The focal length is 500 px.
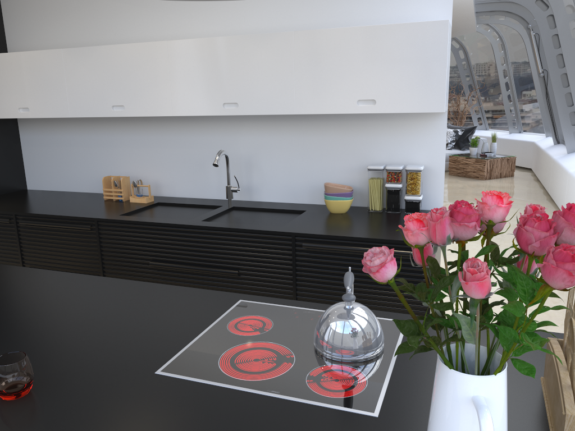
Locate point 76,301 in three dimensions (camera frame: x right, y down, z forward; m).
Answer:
(-0.83, 0.34, 1.97)

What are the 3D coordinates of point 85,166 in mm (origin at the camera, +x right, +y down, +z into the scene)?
(-1780, -432, 4378)

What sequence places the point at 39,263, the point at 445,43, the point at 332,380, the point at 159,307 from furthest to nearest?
the point at 39,263 → the point at 445,43 → the point at 159,307 → the point at 332,380

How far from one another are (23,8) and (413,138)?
3451mm

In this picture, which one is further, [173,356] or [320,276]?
[320,276]

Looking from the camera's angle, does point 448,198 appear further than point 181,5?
Yes

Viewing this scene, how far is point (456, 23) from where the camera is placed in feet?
29.6

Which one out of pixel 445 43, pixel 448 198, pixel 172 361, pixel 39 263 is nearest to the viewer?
pixel 172 361

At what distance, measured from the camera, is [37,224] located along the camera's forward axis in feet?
11.8

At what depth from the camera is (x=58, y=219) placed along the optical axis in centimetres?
354

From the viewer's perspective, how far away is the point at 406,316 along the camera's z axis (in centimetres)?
176

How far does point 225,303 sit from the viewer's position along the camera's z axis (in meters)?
1.91

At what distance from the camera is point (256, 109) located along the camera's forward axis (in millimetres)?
3335

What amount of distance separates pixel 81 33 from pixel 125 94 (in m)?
0.89

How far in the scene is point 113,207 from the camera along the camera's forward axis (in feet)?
12.2

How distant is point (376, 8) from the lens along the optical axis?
128 inches

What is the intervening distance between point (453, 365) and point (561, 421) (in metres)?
0.30

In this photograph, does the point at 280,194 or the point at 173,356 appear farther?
the point at 280,194

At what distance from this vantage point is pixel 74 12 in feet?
13.3

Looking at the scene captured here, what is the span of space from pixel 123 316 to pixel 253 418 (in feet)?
2.64

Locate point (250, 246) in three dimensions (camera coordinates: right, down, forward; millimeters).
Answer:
(-225, 191, 3050)

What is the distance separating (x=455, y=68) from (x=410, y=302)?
11.6 metres

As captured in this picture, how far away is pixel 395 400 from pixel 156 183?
10.7 feet
